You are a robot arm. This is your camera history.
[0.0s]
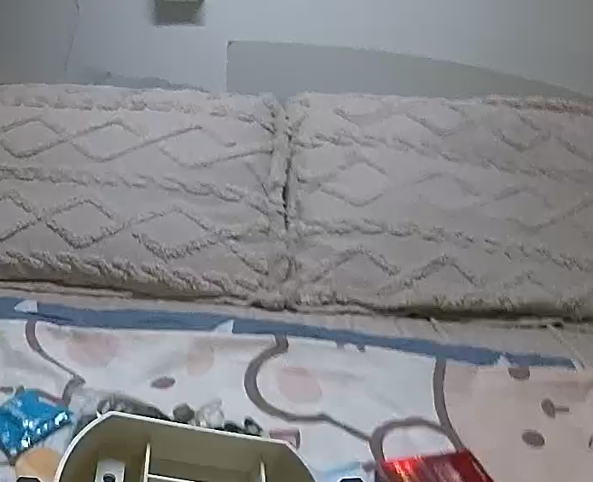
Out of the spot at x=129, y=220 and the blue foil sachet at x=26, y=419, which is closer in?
The blue foil sachet at x=26, y=419
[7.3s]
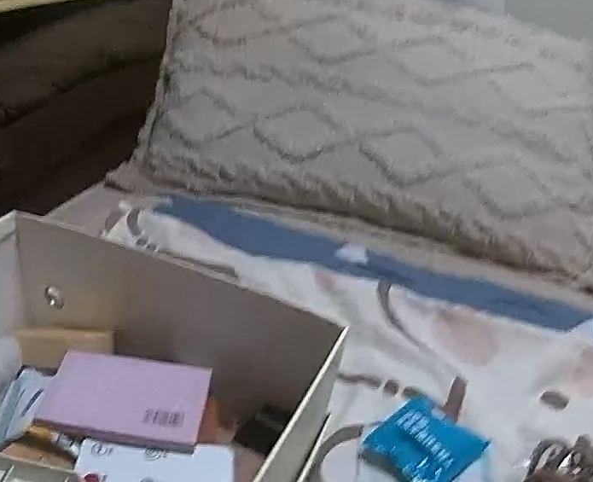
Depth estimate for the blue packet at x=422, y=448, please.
31.9 cm
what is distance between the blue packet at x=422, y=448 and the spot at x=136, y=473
18.4 cm
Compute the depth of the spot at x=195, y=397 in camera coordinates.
29.0 cm
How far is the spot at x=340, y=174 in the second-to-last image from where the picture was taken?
83.2 cm
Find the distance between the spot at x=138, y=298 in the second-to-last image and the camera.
71.8 cm
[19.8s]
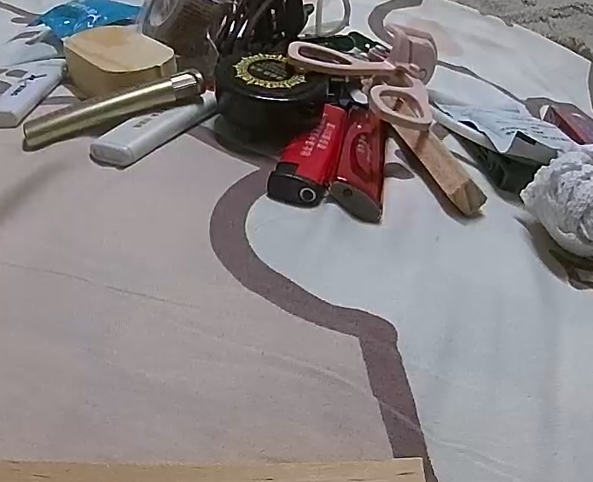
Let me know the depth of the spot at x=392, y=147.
23.5 cm
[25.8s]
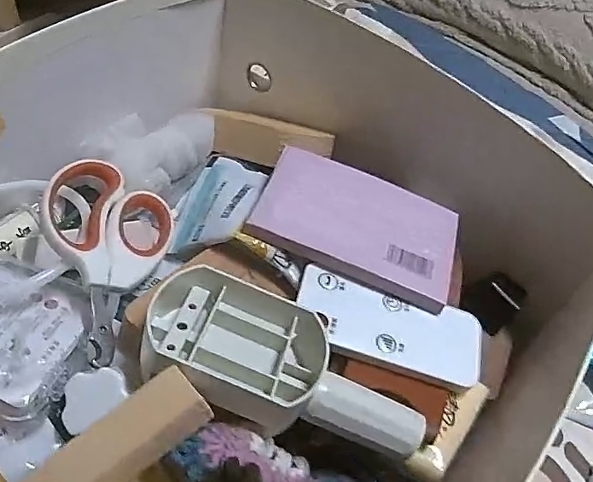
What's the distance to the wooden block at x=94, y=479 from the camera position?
13.2 cm
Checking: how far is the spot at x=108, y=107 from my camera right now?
28.2 cm
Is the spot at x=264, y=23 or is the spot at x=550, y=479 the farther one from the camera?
The spot at x=264, y=23
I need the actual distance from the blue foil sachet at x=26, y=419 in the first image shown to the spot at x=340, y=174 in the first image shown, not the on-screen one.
59.8 cm
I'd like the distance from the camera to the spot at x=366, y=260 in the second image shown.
55.7 cm
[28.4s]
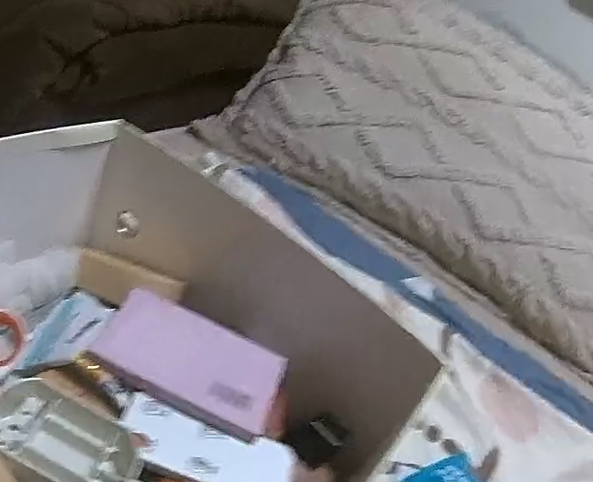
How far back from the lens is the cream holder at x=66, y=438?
18.1 cm
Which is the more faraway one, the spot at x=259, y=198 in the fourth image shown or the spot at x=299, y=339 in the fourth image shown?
The spot at x=259, y=198 in the fourth image shown
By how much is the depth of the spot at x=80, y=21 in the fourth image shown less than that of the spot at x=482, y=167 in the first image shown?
59.0 cm
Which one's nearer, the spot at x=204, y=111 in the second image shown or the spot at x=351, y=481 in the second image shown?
The spot at x=351, y=481 in the second image shown
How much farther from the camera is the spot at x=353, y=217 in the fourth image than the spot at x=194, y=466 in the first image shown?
12.8 cm
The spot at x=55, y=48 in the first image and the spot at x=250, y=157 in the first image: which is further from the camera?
The spot at x=55, y=48 in the first image
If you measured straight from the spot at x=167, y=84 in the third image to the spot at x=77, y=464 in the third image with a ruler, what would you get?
17.6 cm
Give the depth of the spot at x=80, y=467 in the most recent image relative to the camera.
17.2 cm
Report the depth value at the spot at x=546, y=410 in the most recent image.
41.1 cm
